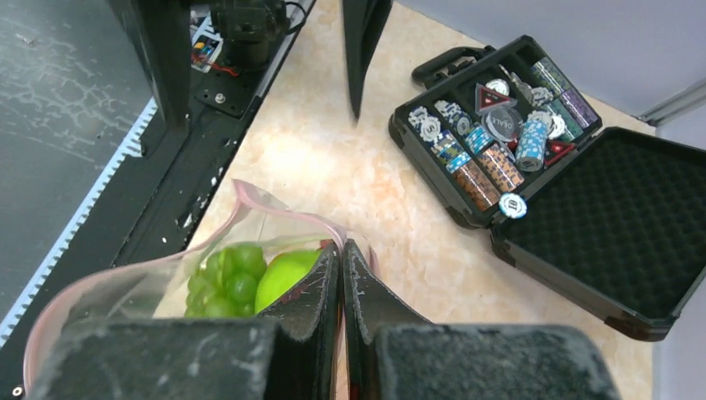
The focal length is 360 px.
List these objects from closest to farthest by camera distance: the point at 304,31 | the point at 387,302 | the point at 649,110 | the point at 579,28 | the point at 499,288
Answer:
1. the point at 387,302
2. the point at 499,288
3. the point at 304,31
4. the point at 579,28
5. the point at 649,110

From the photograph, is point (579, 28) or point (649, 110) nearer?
point (579, 28)

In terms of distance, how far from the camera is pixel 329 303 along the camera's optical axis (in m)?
0.093

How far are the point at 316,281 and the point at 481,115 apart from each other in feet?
1.699

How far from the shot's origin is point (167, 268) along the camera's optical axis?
1.424ft

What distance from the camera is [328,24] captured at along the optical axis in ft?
1.992

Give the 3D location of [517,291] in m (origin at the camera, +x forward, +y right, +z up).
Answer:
(0.536, 0.244, -0.135)

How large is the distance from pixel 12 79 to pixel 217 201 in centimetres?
29.5

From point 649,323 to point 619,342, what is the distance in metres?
0.240

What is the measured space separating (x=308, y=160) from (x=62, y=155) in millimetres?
304

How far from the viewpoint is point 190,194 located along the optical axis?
1.525 feet

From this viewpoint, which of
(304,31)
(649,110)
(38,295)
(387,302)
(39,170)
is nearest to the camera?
(387,302)

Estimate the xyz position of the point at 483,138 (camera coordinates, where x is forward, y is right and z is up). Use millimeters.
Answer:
(521, 187, 88)

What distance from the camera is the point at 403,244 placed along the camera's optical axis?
0.515m

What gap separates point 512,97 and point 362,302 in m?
0.584

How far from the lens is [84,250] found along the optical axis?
16.25 inches

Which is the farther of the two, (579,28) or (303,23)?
(579,28)

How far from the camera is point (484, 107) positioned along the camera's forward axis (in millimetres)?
558

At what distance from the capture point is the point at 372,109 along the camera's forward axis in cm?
57.4

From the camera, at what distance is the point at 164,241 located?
1.445 feet

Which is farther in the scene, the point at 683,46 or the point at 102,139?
the point at 683,46

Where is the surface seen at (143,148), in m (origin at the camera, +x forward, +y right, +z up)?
(0.463, -0.269, 0.066)

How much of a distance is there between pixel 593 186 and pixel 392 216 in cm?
30.7
